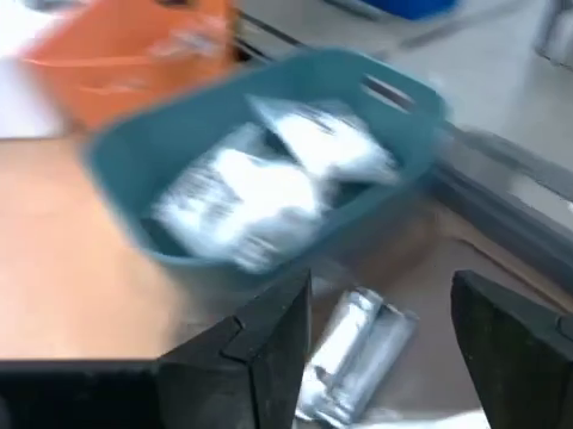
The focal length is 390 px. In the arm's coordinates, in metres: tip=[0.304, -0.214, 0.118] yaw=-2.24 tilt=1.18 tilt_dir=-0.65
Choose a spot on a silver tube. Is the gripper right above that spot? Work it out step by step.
Silver tube: pixel (352, 343)
Where the gripper would land: (374, 427)
Gap right in the picture ≈ -0.010 m
Gap up in the picture ≈ 0.039 m
Picture right, in the arm's axes = (cos(yaw), sin(yaw)) = (cos(-2.24), sin(-2.24)) = (-0.620, -0.784)
Picture up, in the arm's axes = (-sin(yaw), cos(yaw)) = (0.784, -0.620)
Move = gap right · picture right + gap up · picture up = -0.010 · (-0.620, -0.784) + 0.039 · (0.784, -0.620) = (0.037, -0.016) m
Goal = tip + move = (0.304, -0.214) + (0.037, -0.016) = (0.341, -0.230) m
Distance to move = √(0.037² + (-0.016)²) = 0.040 m
Lined up (within 0.02 m)? 0.040 ≥ 0.02, so no
